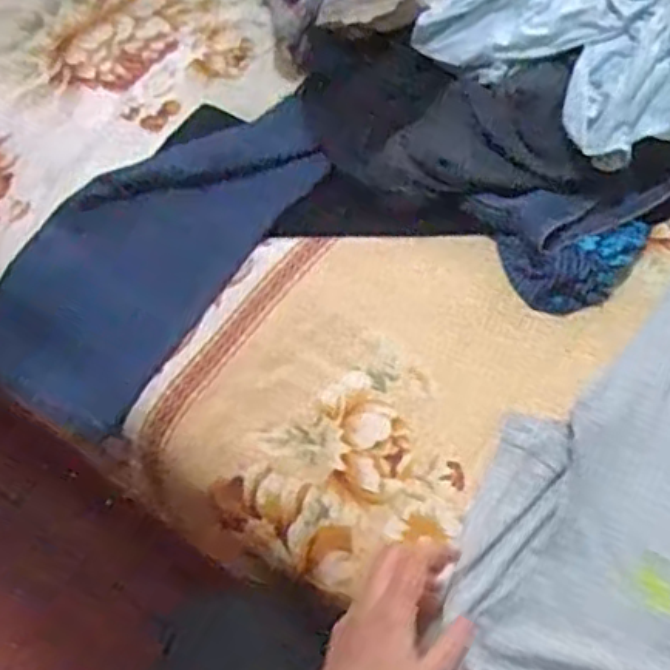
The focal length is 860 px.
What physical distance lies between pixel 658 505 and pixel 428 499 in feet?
0.548

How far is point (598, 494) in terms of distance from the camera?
60.4cm

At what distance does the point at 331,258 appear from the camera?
2.482 ft

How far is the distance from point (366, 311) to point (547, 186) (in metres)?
0.198

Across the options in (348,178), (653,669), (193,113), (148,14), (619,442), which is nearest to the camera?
(653,669)

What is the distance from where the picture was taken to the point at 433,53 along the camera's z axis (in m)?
0.835

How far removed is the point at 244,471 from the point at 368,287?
18.1cm

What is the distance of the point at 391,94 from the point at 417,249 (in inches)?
7.04

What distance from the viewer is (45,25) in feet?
3.273

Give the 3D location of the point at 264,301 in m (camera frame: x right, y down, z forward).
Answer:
(-0.058, -0.029, 0.754)

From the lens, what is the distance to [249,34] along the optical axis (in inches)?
37.80

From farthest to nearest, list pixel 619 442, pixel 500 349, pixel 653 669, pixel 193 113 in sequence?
pixel 193 113, pixel 500 349, pixel 619 442, pixel 653 669

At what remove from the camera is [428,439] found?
25.98 inches

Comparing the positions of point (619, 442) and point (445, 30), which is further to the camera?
point (445, 30)

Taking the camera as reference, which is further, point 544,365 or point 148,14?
point 148,14

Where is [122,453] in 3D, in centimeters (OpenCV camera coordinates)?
(-17.3, 9.8, 74.8)

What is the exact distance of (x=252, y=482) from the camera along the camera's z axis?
2.226 ft

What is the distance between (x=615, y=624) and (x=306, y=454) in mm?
259

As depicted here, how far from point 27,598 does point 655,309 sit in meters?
0.805

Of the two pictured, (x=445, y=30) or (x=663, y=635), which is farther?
(x=445, y=30)

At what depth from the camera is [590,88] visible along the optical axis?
0.729 metres

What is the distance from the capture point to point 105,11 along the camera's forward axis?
1.003m

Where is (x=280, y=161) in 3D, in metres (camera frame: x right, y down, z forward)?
(-0.050, -0.165, 0.824)
